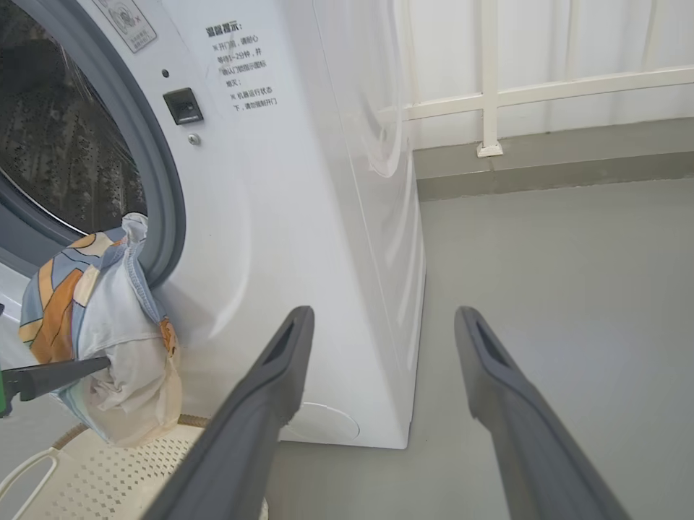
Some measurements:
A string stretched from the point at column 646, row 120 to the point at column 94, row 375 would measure 50.2 inches.
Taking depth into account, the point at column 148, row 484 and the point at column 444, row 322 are 19.7 inches apart.
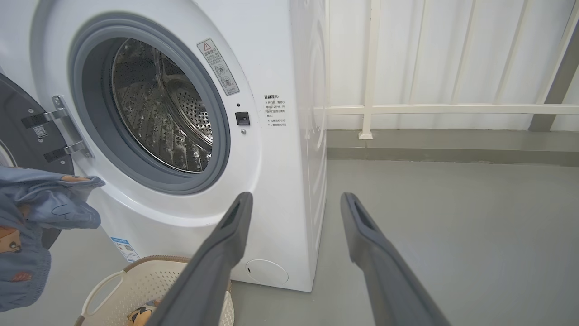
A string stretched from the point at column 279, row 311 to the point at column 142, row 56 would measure 29.3 inches.
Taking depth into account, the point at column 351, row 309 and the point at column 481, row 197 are 24.9 inches apart.
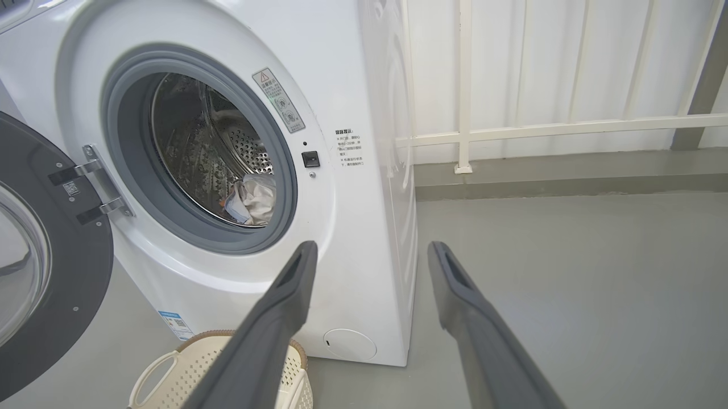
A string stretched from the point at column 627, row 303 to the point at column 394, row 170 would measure 23.6 inches.
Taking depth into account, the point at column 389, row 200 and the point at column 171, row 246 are 16.8 inches apart.
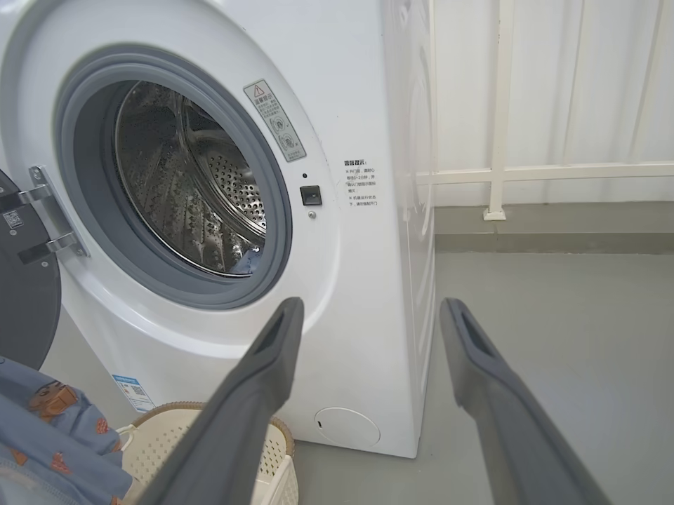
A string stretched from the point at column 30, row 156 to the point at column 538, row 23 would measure 43.0 inches.
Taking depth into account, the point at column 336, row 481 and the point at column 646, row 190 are 46.7 inches apart.
